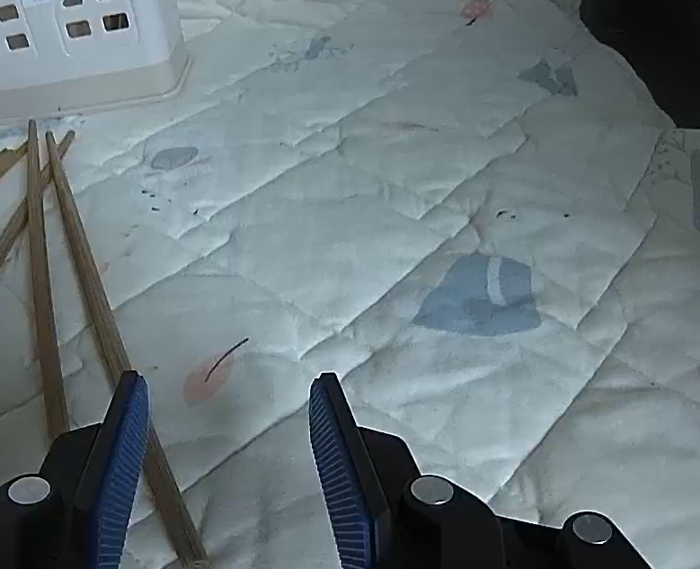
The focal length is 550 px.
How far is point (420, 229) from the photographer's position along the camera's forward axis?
21.6 centimetres

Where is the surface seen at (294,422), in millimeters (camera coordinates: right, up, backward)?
(-16, -41, -161)

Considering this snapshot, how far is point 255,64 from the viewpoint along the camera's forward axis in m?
0.319

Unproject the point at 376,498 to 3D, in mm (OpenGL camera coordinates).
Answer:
(5, -33, -81)

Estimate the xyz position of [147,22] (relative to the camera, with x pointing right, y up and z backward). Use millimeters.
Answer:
(-104, 143, -260)

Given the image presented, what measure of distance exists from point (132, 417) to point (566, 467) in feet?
0.399

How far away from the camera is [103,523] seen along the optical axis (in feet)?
0.227

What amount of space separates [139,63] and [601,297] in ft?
0.851

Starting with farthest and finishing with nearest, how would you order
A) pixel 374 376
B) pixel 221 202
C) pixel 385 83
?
pixel 385 83, pixel 221 202, pixel 374 376

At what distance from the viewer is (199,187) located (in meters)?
0.236

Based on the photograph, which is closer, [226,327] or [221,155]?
[226,327]

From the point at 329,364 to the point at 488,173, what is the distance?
120 mm

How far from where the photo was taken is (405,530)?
7.7 centimetres

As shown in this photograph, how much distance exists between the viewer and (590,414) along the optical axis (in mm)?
160

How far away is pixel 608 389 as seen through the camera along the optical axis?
166mm

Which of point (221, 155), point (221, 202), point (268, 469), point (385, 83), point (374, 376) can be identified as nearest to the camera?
point (268, 469)

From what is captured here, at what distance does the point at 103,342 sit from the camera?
0.572ft

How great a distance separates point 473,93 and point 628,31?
21.8cm

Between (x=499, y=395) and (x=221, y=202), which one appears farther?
(x=221, y=202)

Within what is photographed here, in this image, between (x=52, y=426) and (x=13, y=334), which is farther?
(x=13, y=334)

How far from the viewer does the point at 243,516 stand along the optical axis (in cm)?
14.0

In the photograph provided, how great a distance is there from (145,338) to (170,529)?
0.070 meters

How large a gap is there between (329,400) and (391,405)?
57 mm
